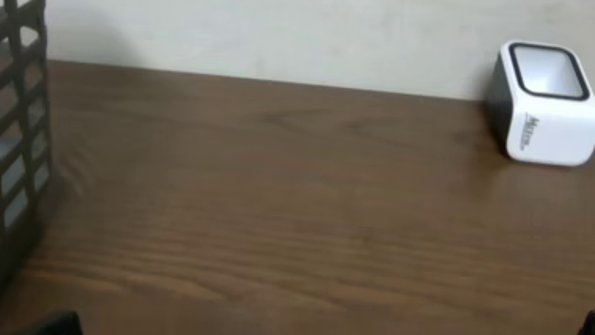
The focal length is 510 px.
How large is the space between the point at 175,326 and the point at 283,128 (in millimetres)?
255

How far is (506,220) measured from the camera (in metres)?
0.408

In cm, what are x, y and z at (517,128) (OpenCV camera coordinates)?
(21.0, -3.7, 47.4)

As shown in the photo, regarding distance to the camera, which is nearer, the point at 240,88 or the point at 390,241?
the point at 390,241

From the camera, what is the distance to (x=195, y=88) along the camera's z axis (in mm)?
571

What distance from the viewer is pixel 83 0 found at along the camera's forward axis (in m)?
0.578

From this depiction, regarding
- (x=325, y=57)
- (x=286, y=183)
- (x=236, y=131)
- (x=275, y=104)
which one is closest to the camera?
(x=286, y=183)

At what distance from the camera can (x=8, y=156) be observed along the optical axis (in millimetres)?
279

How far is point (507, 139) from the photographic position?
482 mm

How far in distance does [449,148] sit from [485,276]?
18.0 centimetres

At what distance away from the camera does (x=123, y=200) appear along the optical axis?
0.396 m

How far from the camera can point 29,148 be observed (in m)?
0.304

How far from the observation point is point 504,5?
55.2 cm

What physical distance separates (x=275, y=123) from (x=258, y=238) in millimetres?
175

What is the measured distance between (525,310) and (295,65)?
381mm

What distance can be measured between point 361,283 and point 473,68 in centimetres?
35.9

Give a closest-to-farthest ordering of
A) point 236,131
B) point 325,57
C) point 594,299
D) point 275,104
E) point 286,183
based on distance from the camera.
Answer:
point 594,299 → point 286,183 → point 236,131 → point 275,104 → point 325,57

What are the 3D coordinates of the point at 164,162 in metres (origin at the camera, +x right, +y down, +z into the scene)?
(-0.114, -0.004, 0.445)

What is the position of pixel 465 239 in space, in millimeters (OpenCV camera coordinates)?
(129, 55, 385)

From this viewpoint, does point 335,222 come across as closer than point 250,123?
Yes

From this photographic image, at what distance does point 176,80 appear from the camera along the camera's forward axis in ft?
1.929

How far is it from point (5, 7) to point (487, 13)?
0.478m

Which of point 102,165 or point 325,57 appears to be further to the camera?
point 325,57
